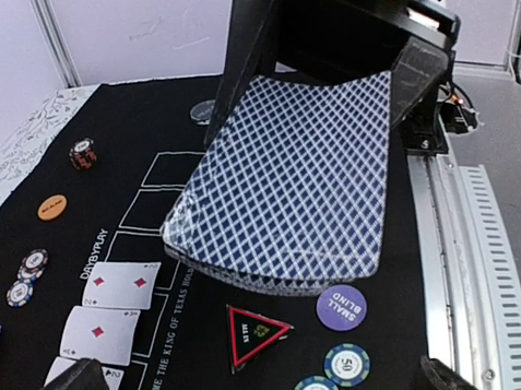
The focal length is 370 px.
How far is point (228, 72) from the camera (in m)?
0.14
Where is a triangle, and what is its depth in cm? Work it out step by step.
Position in the image: (253, 331)
Opposite edges: (229, 339), (286, 334)
Size in the image = √((286 − 229)² + (339 − 334)²) = 57 px
Actual size ≈ 5.2 cm
Depth = focal length × actual size / size in the image = 370 × 5.2 / 57 = 33.8 cm
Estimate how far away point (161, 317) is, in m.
0.35
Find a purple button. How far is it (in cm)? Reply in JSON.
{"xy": [341, 306], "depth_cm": 32.9}
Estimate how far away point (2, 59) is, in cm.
63.5
